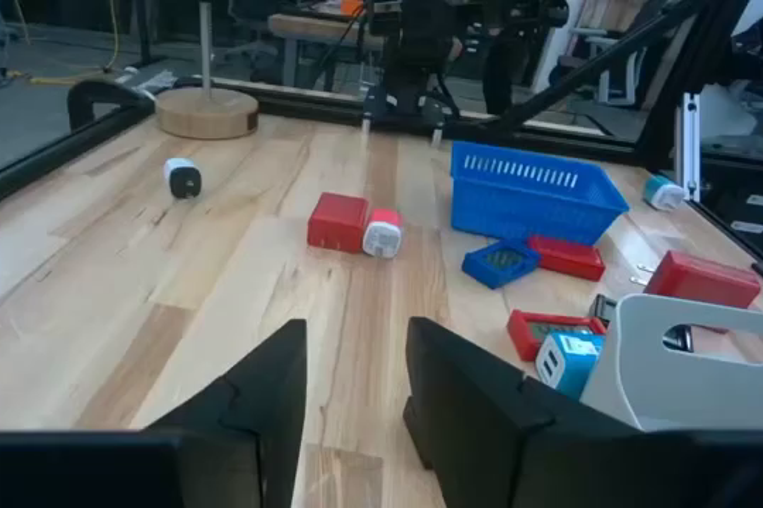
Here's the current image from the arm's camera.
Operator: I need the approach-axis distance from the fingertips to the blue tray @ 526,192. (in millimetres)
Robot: Around 312 mm.
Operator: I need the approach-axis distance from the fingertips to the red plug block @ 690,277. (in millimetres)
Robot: Around 222 mm.
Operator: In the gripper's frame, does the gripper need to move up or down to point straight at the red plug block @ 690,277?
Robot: Down.
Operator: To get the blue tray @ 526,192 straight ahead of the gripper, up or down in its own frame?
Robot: Down.
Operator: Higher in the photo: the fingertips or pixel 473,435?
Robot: The fingertips.
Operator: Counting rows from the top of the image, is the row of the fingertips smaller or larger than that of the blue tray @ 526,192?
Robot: Larger.
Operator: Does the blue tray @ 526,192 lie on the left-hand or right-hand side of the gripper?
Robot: Right.
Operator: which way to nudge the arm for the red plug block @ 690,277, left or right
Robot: Right.
